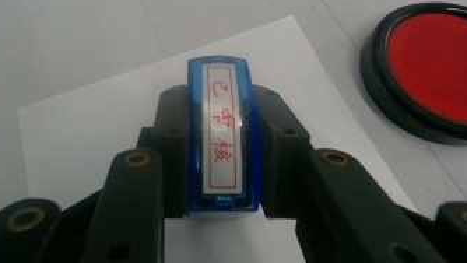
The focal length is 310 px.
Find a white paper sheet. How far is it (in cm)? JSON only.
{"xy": [80, 126], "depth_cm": 14.3}
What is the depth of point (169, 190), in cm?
7.8
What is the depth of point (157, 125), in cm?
8.2
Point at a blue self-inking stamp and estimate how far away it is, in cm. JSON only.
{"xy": [224, 167], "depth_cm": 8.6}
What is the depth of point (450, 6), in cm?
14.5
